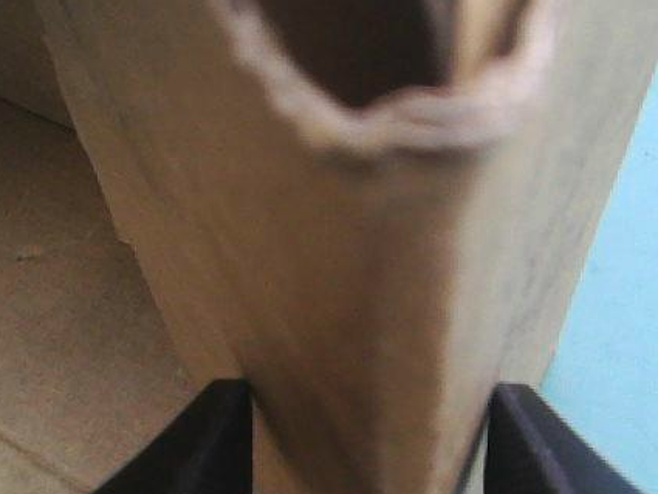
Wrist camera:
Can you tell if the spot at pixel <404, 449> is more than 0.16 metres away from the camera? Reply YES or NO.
NO
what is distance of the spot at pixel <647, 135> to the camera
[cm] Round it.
26 centimetres
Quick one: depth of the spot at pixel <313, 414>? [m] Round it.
0.11 metres
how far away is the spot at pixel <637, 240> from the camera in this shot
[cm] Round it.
24 centimetres
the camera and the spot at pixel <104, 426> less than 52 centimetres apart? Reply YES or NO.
YES
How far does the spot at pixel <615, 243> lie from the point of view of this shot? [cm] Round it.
24 centimetres
